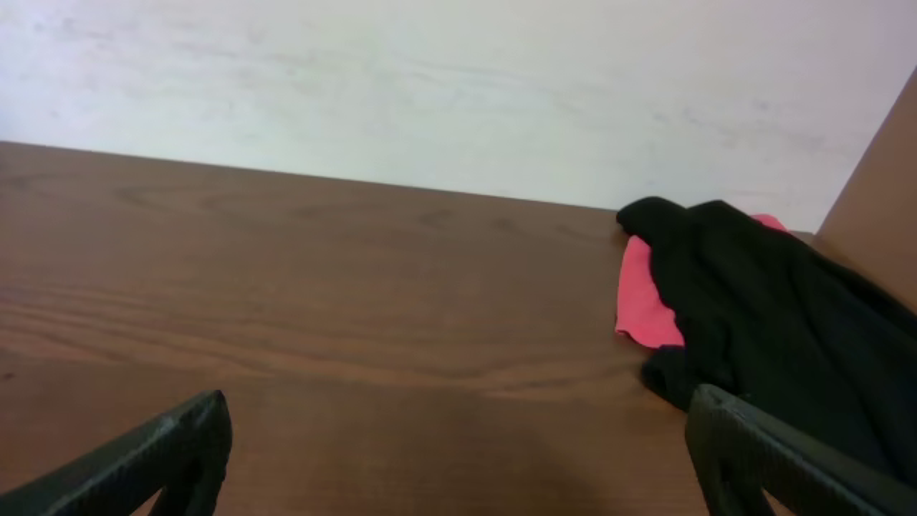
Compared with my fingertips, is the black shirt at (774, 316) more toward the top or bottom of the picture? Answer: top
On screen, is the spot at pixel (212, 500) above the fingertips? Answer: no
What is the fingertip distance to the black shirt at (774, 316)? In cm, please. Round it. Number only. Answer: 44
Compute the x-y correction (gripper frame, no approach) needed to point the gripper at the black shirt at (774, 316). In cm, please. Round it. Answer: right by 29; down by 15
